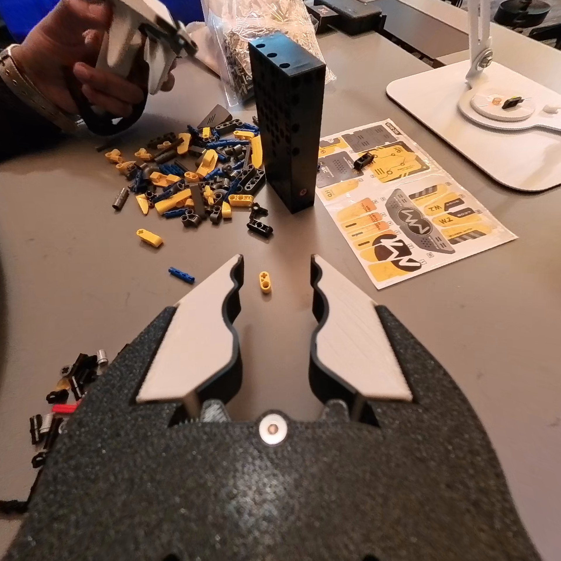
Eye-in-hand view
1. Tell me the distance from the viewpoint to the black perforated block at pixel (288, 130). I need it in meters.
Somewhere near 0.154 m.
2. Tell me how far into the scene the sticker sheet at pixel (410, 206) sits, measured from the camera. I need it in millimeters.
About 216 mm.
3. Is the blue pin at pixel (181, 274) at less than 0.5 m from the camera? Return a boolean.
True
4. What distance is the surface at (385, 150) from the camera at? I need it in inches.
It's 10.0 in away.
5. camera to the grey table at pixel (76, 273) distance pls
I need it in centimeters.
Roughly 20.1 cm.
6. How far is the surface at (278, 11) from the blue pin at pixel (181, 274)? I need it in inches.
Straight line: 15.5 in.
